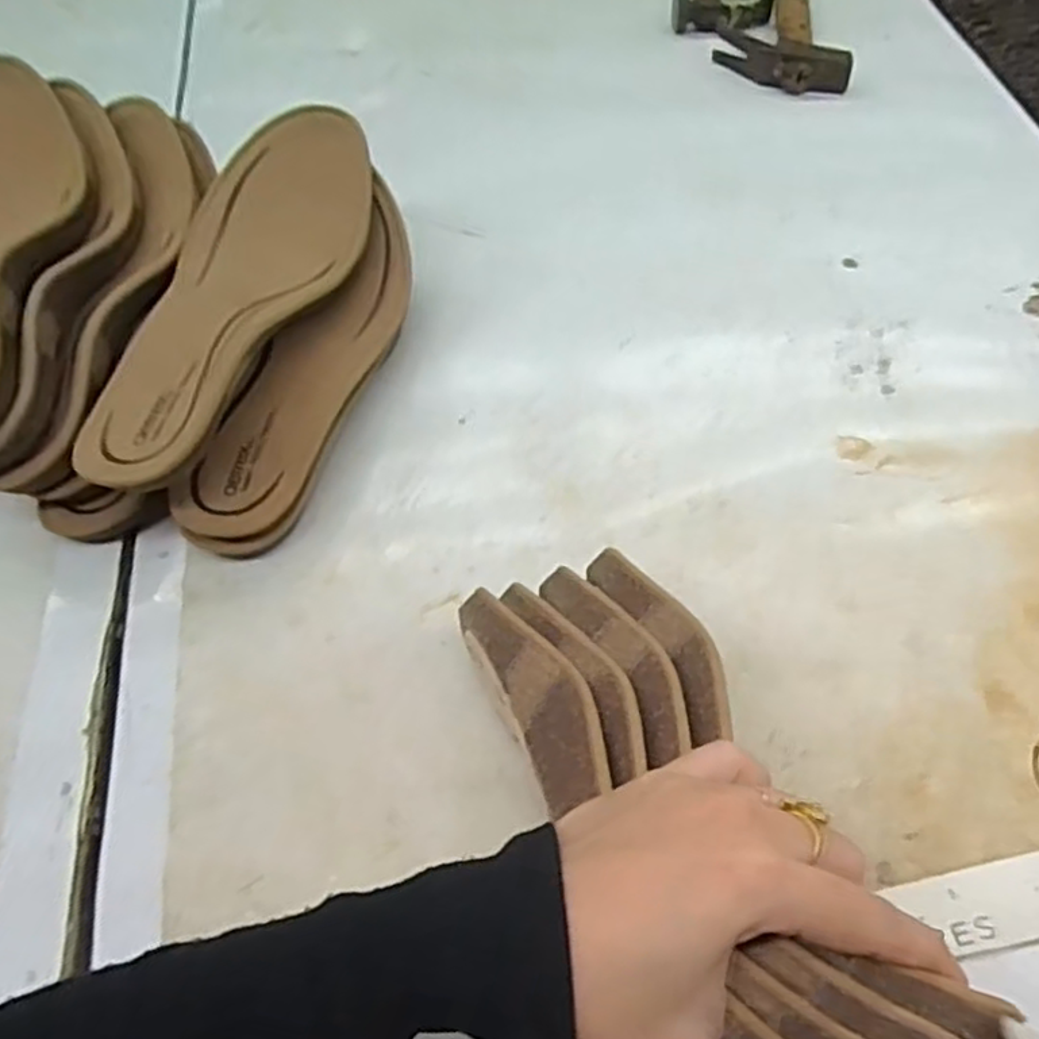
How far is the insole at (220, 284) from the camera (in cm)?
43.7
